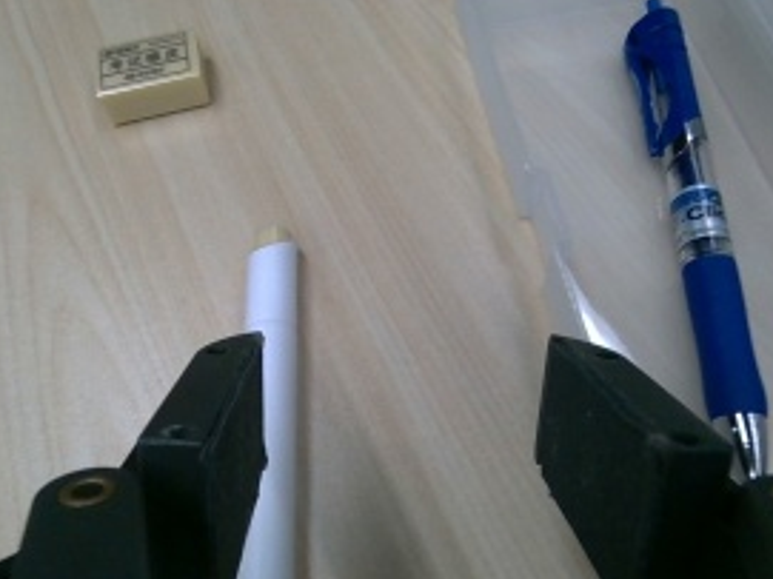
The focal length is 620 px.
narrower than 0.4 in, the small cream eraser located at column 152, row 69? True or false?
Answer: False
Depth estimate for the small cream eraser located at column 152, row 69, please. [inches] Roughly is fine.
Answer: It's 7 in away.
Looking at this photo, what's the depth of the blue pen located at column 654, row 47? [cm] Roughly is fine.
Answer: I'd estimate 18 cm.
